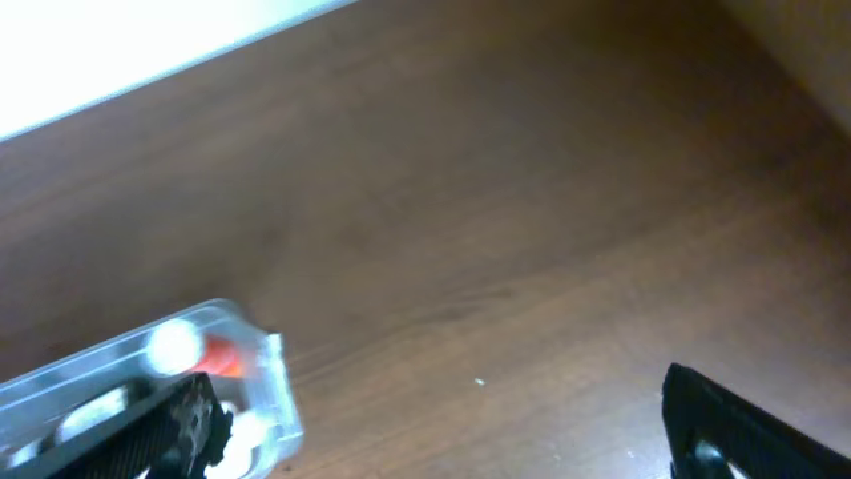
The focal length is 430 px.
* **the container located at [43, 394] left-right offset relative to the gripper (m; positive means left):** 0.31
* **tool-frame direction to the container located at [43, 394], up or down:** down
